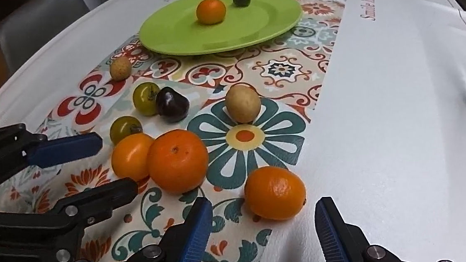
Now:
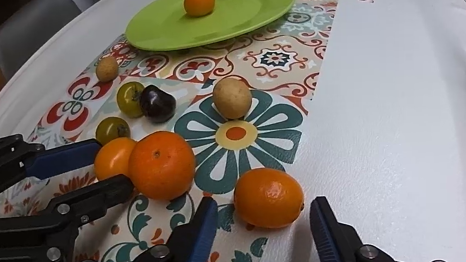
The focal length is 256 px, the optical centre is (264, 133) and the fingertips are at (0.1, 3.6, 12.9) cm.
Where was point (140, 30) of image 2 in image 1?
[153, 33]
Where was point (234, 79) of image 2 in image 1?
[244, 86]
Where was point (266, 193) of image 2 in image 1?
[274, 188]
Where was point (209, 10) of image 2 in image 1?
[220, 19]
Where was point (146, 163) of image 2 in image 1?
[166, 157]
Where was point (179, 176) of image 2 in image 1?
[195, 170]
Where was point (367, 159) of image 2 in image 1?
[362, 163]
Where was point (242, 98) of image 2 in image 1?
[253, 104]
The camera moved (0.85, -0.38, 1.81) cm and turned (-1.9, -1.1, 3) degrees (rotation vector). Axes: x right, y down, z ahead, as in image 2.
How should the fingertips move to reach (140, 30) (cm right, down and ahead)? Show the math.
Same point in image 1: (153, 33)
Lens distortion: too large to triangulate
Depth ≈ 27.4 cm
Right of the camera ≈ -15.4 cm
Down from the camera ≈ -12.9 cm
From the fingertips = (right, down, depth) - fingertips = (-15.4, -12.9, 27.4) - (0.1, 3.6, 12.9) = (-15.5, -16.5, 14.5) cm
Is that point where the fingertips would close? no
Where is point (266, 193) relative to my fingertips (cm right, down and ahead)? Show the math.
Same point in image 1: (274, 188)
Lens distortion: small
Without the rotation = (274, 188) rotated by (1.9, 1.1, -3) degrees = (281, 179)
Disparity in x = 281 - 266 = 15 px
Pixels from centre = 281 - 264 = 17 px
Depth = (focal length × move right - pixels from centre × move ahead) / disparity = (256 × 0.85 - 17 × 1.81) / 15 = (217.6 - 30.77) / 15 = 186.83 / 15 = 12.5 cm
Right of the camera = (x - centre x) × depth / focal length = (266 - 264) × 12.5 / 256 = 0.1 cm
Down from the camera = (y - centre y) × depth / focal length = (193 - 133) × 12.5 / 256 = 2.9 cm
From the fingertips = (right, down, depth) - fingertips = (0.1, 2.9, 12.5) - (0.1, 3.6, 12.9) = (0.0, -0.7, -0.4) cm
Is that point where the fingertips would close? yes
